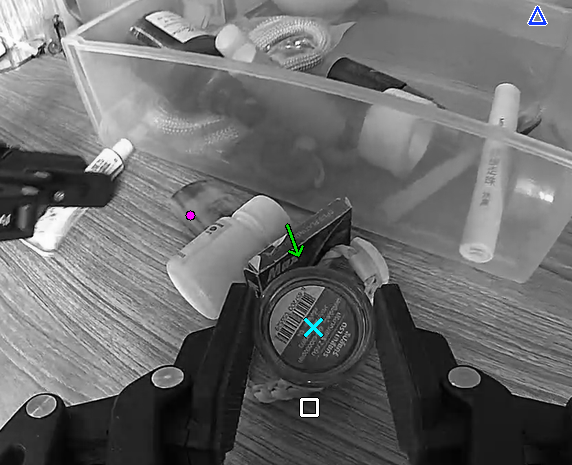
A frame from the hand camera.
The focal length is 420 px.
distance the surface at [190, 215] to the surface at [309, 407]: 101 millimetres.
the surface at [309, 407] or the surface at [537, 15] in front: The surface at [309, 407].
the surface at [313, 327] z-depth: 128 millimetres.
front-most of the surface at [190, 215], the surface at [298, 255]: The surface at [298, 255].
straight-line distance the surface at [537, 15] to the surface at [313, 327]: 224 millimetres.
